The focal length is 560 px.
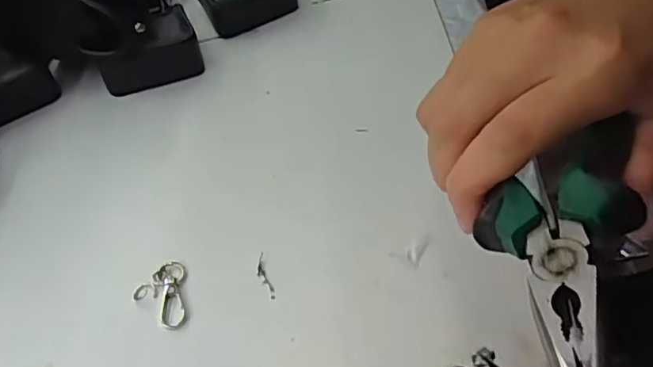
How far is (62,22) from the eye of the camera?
0.39m

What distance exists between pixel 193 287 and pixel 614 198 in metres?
0.21

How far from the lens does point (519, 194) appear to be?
0.19m

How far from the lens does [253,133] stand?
18.08 inches

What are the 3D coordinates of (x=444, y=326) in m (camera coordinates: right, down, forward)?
(0.057, 0.070, 0.285)

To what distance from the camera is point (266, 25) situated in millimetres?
471

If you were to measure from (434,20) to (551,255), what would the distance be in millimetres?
351

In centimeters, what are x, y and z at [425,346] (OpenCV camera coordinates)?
(4.7, 7.8, 27.9)

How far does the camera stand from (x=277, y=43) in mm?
476

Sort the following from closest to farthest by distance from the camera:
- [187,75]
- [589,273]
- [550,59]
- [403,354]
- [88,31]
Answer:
[589,273] < [550,59] < [403,354] < [88,31] < [187,75]

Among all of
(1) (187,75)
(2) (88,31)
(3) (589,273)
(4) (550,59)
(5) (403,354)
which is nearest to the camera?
(3) (589,273)

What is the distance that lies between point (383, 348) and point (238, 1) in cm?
29.8

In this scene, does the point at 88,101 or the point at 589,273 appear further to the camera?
the point at 88,101

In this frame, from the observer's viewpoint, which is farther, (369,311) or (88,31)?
(88,31)

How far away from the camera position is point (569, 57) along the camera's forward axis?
19.4 cm

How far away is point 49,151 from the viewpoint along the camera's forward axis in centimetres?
39.5

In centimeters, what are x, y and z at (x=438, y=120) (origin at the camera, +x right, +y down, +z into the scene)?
(4.2, -2.4, 21.5)

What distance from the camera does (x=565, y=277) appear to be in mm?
169

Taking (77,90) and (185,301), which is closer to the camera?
(185,301)

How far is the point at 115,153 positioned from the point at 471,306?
0.28 meters

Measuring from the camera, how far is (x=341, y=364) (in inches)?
10.85

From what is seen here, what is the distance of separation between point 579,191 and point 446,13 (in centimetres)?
31.5

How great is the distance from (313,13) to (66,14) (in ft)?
0.67
